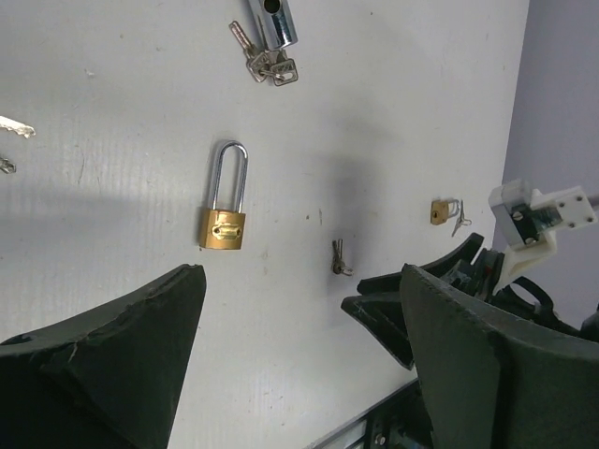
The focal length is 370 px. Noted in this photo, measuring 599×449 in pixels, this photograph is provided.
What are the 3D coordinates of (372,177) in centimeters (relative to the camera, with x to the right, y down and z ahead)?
(7.4, -5.2, 37.4)

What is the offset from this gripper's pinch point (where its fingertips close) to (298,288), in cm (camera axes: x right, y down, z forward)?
(-0.2, 3.4, 17.1)

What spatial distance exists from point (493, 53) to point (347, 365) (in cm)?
50.6

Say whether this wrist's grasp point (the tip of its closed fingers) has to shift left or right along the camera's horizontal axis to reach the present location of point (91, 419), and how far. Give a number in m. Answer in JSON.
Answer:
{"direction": "left", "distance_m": 0.043}

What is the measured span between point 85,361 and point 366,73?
33.7cm

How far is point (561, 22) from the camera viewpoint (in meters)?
0.632

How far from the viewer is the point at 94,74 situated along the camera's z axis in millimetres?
187

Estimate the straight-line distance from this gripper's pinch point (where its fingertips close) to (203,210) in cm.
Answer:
11.7

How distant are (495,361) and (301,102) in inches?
9.99

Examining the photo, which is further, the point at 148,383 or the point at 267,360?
the point at 267,360

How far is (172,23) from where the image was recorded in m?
0.211

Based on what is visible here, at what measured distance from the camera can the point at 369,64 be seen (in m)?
0.344

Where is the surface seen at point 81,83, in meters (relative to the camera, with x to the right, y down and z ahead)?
(-0.110, -0.073, 0.184)

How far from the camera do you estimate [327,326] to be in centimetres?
35.8

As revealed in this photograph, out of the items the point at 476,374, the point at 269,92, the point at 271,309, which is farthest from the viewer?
the point at 271,309

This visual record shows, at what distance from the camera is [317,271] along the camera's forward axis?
33.5 cm

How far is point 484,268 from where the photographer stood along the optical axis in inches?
10.63

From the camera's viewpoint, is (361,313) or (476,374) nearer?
(476,374)

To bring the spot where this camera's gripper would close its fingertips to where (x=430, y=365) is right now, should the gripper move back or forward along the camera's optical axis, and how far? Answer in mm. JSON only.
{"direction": "back", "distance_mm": 36}

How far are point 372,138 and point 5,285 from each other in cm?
30.9

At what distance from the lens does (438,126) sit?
0.458 m

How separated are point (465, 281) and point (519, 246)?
4.4cm

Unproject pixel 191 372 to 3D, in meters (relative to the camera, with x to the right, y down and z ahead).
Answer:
(-0.076, 0.101, 0.255)

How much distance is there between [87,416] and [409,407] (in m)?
0.507

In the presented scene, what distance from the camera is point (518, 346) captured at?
0.224 ft

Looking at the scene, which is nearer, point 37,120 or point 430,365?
point 430,365

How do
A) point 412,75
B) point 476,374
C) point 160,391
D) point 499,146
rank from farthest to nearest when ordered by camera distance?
1. point 499,146
2. point 412,75
3. point 160,391
4. point 476,374
